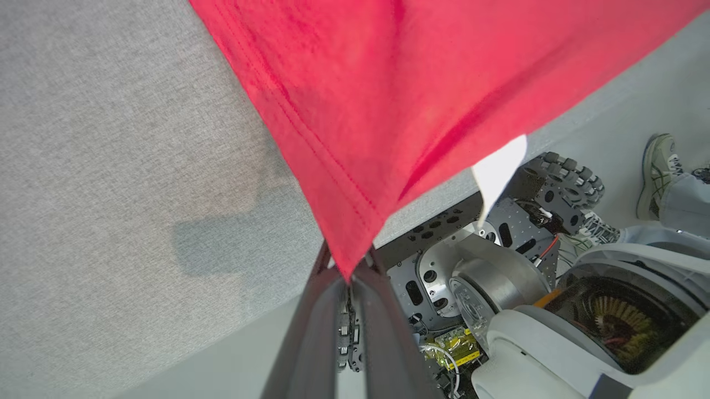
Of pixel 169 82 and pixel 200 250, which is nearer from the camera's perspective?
pixel 169 82

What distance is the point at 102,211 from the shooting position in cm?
16.7

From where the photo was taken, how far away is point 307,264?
0.227 metres

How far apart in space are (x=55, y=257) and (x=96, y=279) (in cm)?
2.7

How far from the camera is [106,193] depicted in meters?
0.165

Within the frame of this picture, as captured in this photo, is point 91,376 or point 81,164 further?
point 91,376

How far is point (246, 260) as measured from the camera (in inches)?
8.18

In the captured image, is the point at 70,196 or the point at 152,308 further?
the point at 152,308

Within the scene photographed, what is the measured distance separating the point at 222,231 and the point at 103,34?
0.435ft

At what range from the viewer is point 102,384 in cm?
19.6

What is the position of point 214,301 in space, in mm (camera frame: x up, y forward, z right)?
(-70, 210, -110)

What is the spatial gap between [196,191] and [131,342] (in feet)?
0.418

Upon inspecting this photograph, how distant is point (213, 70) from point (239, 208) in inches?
3.53

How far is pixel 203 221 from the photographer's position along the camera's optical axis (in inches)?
7.42

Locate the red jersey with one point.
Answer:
[389, 110]

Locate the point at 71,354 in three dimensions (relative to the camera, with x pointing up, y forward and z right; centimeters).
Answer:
(-10.5, 18.6, -20.7)

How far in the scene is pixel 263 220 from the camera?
7.97 inches

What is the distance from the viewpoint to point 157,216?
17.8 centimetres
